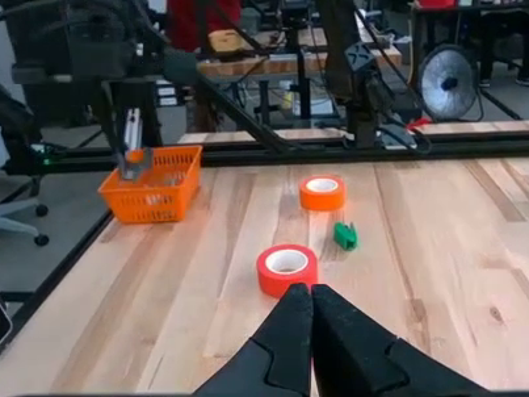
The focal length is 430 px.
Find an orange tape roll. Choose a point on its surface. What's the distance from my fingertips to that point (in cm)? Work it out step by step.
Where the fingertips would meet: pixel (318, 306), depth ≈ 10.9 cm
Orange tape roll: pixel (286, 262), depth ≈ 44.7 cm
Ahead = object depth - fingertip depth = 44.7 - 10.9 = 33.8 cm
Right of the fingertips ≈ 0.0 cm
Down from the fingertips ≈ 1.2 cm
Total distance = sqrt(ahead^2 + right^2 + down^2) = sqrt(33.8^2 + 0.0^2 + 1.2^2) = 33.8 cm
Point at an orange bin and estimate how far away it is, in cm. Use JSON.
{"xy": [150, 199], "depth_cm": 54.8}
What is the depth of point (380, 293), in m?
0.418
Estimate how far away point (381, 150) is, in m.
0.689
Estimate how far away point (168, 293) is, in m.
0.441
